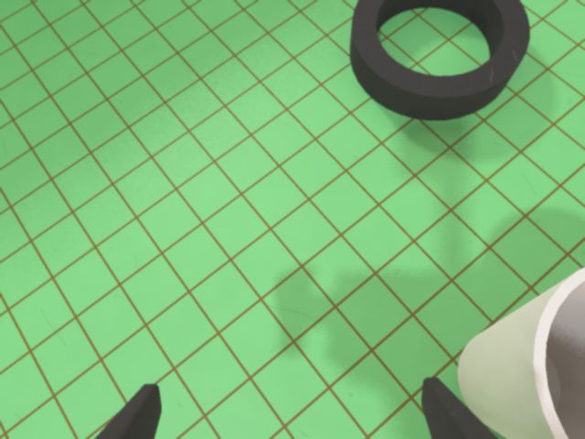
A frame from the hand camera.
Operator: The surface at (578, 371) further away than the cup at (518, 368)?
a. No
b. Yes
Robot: b. Yes
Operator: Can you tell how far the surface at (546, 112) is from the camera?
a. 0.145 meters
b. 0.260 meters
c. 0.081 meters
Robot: b. 0.260 meters
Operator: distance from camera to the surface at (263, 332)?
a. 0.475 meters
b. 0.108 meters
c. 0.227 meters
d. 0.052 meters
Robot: c. 0.227 meters
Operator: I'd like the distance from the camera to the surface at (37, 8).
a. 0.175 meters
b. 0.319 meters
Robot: b. 0.319 meters
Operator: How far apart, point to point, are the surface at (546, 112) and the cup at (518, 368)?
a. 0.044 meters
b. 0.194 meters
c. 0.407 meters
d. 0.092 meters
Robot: b. 0.194 meters
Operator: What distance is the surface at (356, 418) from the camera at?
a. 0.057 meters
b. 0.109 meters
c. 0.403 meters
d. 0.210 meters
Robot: d. 0.210 meters
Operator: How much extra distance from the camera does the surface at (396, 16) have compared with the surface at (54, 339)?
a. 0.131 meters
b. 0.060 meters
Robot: b. 0.060 meters
